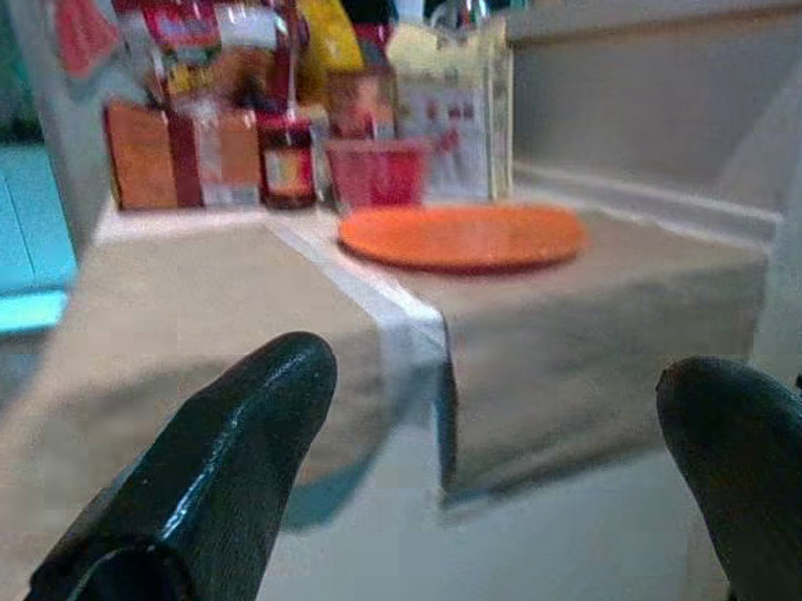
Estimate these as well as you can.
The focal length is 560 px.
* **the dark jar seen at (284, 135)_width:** 5.6 cm
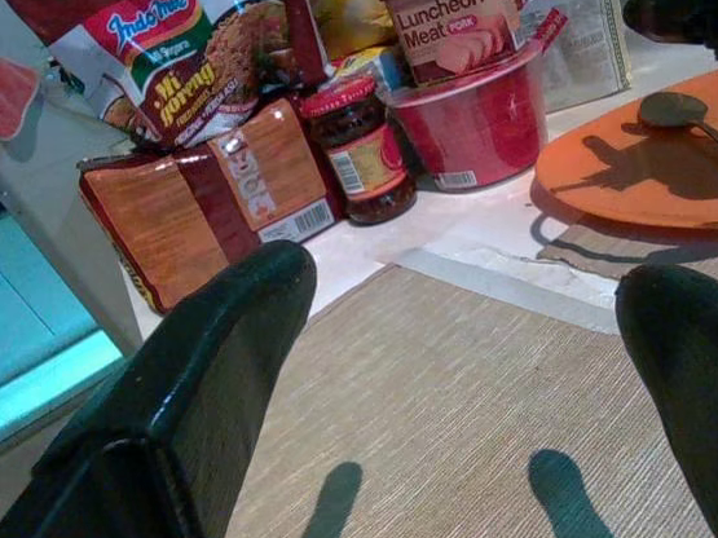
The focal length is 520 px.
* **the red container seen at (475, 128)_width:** 10.2 cm
